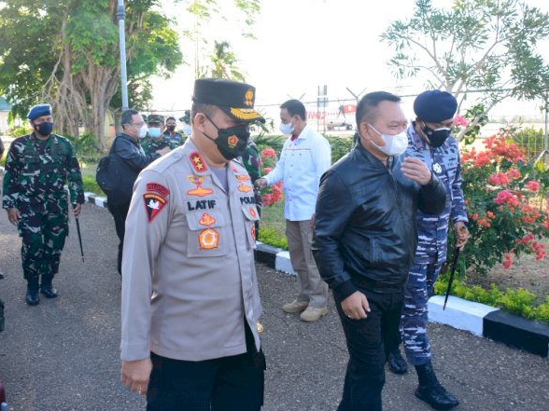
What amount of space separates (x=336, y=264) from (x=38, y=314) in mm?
3585

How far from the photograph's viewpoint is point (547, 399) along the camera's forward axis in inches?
131

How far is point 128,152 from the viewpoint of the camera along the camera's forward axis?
5.49 metres

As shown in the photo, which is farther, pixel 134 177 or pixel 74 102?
pixel 74 102

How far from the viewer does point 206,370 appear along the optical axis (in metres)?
2.14

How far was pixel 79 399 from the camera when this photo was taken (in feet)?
11.6

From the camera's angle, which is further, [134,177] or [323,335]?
[134,177]

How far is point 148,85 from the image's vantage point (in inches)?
1013

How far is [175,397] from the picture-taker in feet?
6.79

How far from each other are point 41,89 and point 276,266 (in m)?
17.3

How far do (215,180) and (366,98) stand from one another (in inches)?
43.5

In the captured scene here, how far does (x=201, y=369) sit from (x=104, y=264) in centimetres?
512

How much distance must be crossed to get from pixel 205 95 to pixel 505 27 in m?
6.20

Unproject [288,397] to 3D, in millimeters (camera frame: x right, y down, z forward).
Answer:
(88, 1234, 3502)

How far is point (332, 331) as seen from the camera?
4555 millimetres

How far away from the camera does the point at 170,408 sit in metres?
2.05

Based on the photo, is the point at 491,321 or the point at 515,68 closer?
the point at 491,321

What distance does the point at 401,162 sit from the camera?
9.96 feet

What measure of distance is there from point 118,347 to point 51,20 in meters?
16.2

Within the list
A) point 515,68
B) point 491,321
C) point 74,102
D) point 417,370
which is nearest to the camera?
point 417,370

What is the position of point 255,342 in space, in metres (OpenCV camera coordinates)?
(-0.08, 0.56, 2.22)

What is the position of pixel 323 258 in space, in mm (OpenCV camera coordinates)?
(245, 265, 2713)

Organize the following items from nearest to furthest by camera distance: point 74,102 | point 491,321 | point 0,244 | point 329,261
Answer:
point 329,261 → point 491,321 → point 0,244 → point 74,102
